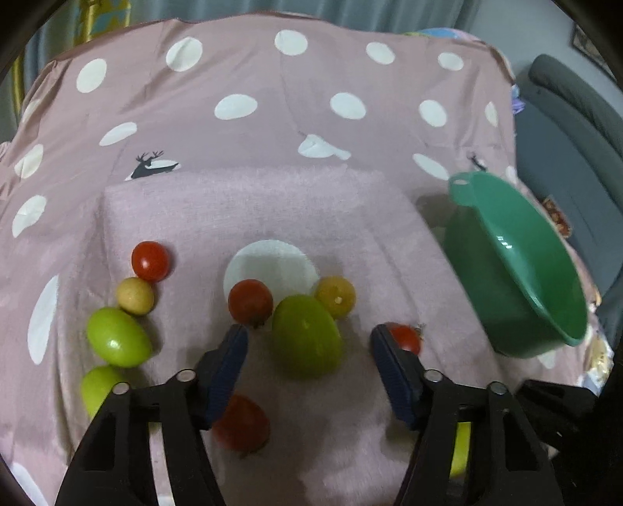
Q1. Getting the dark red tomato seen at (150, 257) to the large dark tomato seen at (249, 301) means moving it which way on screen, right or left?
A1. right

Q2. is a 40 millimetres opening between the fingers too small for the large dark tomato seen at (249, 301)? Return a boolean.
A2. false

